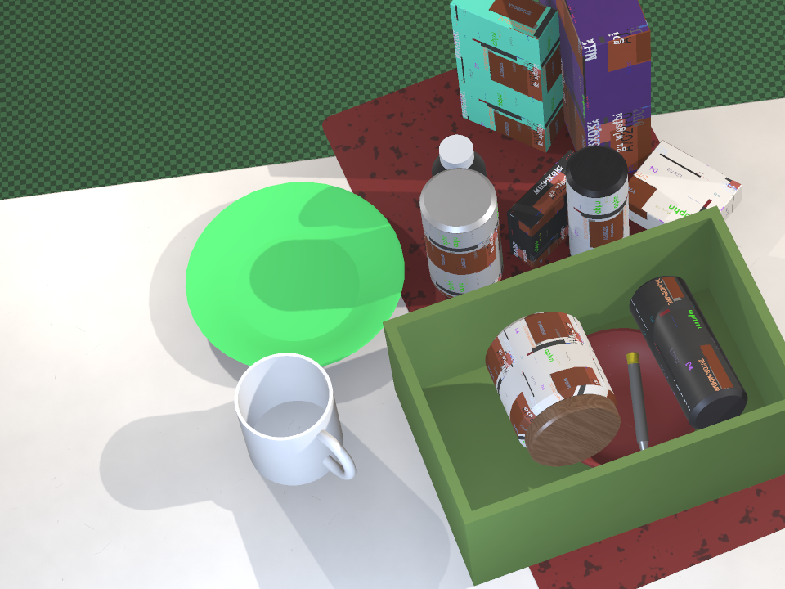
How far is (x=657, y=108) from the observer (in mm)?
3547

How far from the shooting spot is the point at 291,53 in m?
3.645

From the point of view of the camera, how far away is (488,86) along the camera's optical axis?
2.365 metres

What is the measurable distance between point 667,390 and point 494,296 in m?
0.181

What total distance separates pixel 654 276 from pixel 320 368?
0.301 metres

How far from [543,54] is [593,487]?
1.314 feet

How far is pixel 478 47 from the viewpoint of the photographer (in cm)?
232.0

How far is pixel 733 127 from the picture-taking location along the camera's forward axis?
2406 mm

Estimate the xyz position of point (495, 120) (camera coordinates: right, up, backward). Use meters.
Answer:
(0.094, 0.159, -2.410)

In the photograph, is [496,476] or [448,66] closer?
[496,476]

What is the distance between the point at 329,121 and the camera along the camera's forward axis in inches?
96.36

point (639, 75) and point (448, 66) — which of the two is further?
point (448, 66)

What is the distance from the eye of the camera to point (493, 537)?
6.999 ft

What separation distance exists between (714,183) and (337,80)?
1.337 metres

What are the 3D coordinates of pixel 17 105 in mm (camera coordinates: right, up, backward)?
(-518, 260, -3641)

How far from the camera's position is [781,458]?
219.6 cm
